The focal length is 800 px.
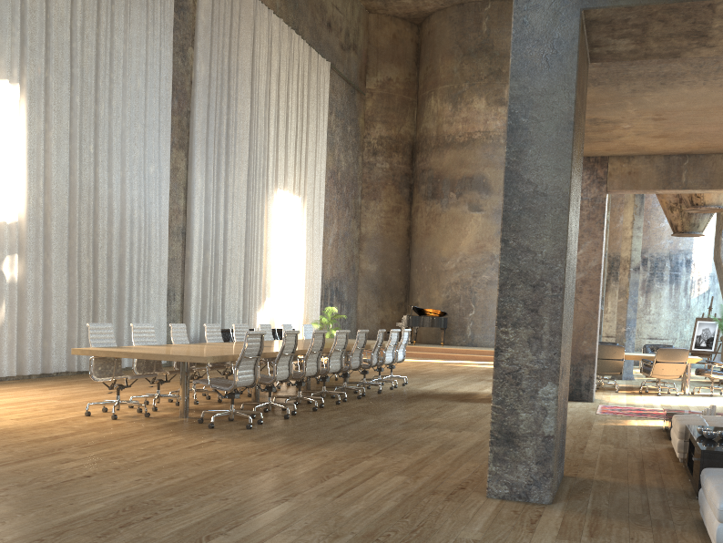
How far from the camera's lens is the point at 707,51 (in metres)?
6.14

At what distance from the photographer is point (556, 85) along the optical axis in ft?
18.0

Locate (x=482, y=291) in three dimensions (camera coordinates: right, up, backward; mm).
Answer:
(4013, -697, -26770)

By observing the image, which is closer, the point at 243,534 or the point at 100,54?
the point at 243,534

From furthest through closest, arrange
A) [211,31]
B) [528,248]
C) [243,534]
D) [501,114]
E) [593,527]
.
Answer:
[501,114] > [211,31] > [528,248] > [593,527] > [243,534]

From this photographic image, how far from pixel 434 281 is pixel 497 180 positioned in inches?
152

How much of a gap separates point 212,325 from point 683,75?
266 inches

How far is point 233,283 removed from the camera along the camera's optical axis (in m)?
19.0

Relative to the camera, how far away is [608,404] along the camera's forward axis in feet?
40.3

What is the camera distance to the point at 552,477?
529cm

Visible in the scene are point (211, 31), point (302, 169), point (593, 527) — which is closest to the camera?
point (593, 527)

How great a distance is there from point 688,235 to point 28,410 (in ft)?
57.6

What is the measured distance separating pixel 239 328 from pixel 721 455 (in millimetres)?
8033

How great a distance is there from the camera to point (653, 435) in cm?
902

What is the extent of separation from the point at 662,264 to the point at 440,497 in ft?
71.1

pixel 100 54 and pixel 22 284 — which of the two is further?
pixel 100 54

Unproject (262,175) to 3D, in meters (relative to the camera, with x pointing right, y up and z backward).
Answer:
(-2.47, 2.37, -20.53)

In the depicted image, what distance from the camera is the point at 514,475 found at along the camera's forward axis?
5.37 m

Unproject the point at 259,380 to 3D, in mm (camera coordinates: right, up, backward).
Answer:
(-1167, -1247, -9114)

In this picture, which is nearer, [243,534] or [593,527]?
[243,534]

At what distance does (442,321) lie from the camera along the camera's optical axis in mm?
25801

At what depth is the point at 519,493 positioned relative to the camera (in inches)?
211

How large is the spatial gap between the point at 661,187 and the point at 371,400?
5521mm
